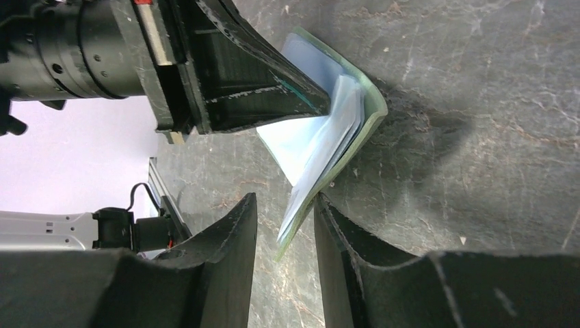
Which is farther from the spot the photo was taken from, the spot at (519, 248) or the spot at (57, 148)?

The spot at (57, 148), I'd say.

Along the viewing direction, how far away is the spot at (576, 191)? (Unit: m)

It's 0.104 meters away.

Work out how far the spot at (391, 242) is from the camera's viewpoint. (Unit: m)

Somewhere near 0.168 meters.

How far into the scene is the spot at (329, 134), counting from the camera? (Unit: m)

It's roughly 0.190 meters from the lens.

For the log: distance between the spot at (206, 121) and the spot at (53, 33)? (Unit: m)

roughly 0.091 meters

